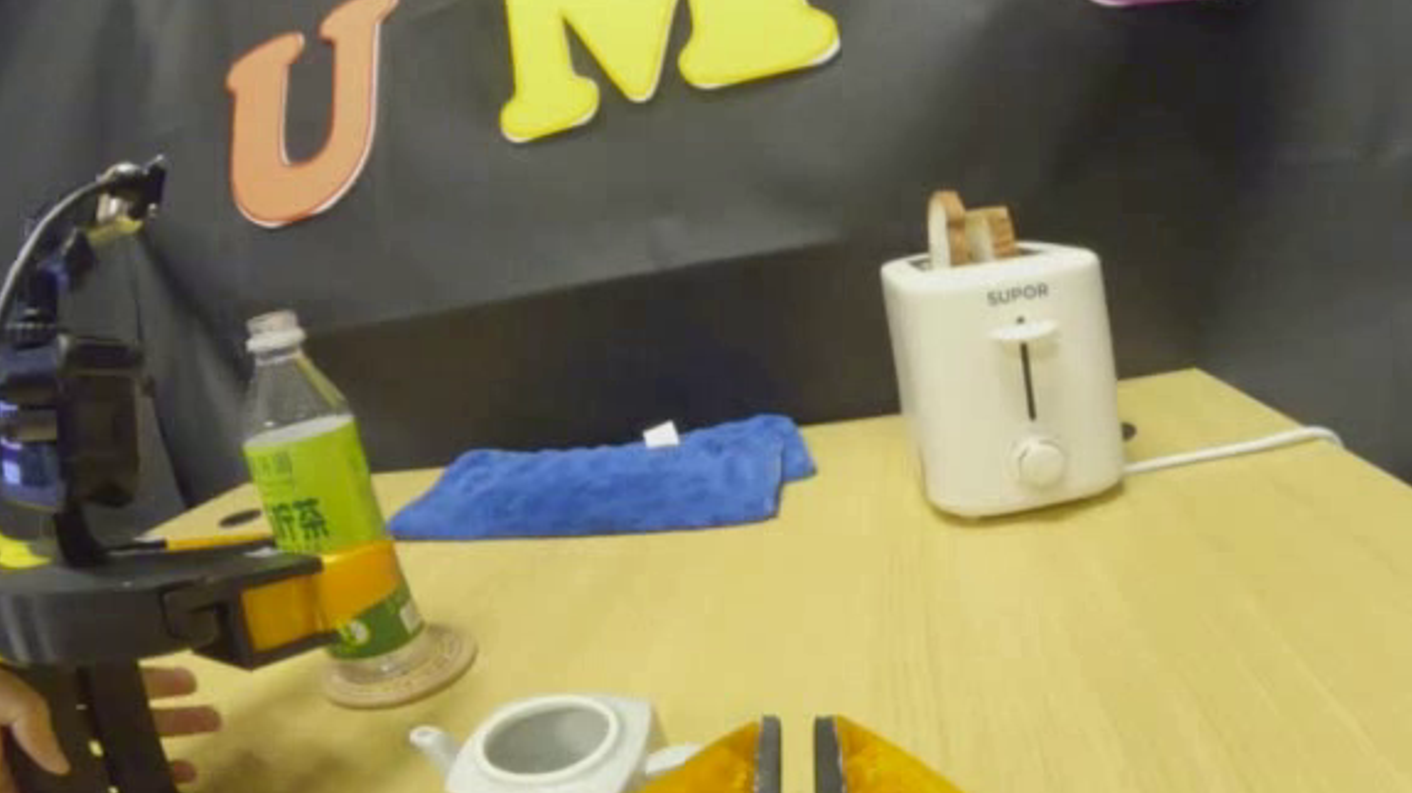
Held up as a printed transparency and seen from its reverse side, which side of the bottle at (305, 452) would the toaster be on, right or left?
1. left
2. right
1.
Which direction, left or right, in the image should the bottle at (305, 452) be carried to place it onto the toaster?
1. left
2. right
2.
